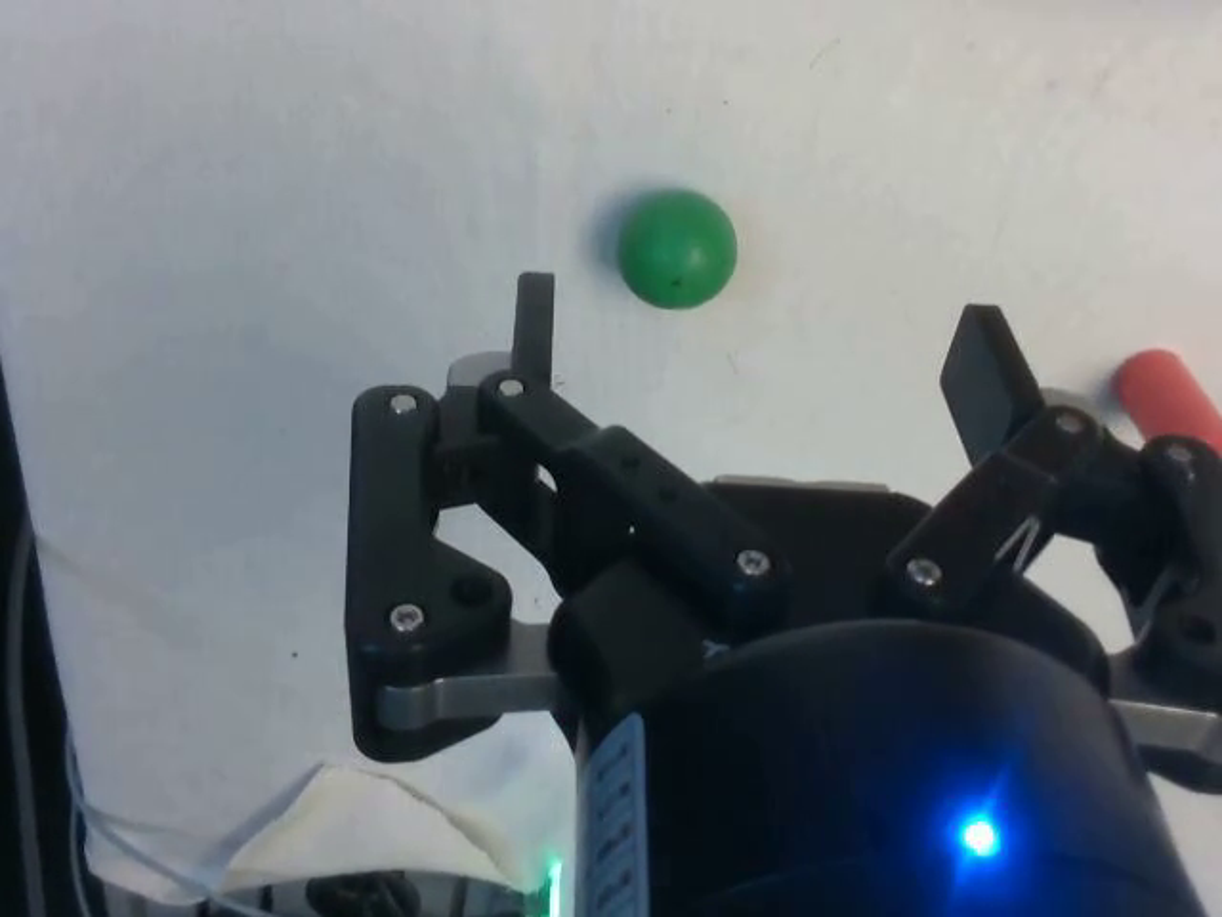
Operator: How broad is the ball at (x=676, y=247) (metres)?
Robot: My estimate is 0.043 m.
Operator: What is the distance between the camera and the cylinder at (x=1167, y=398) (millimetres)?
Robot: Approximately 460 mm.
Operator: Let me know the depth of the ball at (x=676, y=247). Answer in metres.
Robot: 0.410 m, roughly.
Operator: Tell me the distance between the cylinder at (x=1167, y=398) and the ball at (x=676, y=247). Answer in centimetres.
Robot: The distance is about 20.7 cm.
